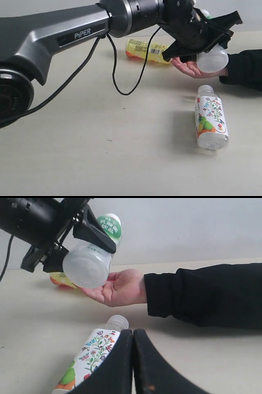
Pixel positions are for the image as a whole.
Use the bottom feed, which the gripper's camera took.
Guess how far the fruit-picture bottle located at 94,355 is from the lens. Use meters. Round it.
approximately 0.28 meters

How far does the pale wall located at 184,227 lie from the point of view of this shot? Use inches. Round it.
approximately 24 inches

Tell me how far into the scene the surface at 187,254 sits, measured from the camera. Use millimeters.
approximately 665 millimeters

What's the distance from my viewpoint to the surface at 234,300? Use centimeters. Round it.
approximately 32 centimeters

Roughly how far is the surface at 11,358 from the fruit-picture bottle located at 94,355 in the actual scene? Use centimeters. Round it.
approximately 19 centimeters

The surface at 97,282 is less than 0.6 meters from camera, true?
yep

